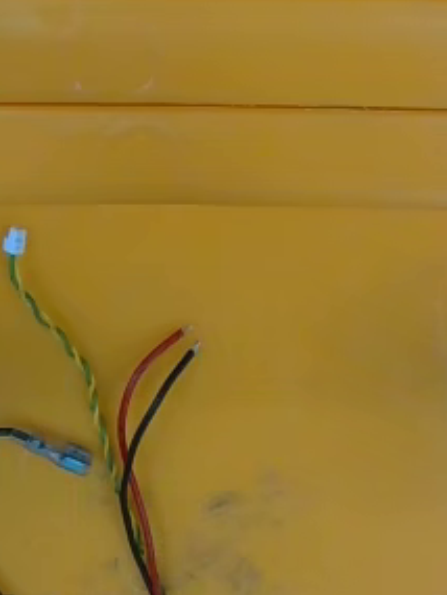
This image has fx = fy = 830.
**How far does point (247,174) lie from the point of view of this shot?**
11.6 cm

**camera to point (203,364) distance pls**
20.9 cm

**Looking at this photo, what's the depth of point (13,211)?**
18.9 cm

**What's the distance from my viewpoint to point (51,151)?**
11.5 cm

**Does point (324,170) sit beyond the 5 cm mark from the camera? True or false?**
True

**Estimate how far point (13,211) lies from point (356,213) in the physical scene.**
7.9 cm

